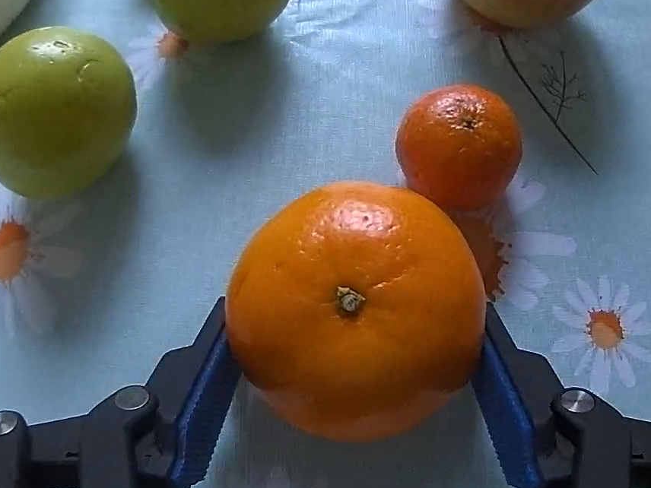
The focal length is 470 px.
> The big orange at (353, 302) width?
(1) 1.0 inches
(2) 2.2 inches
2
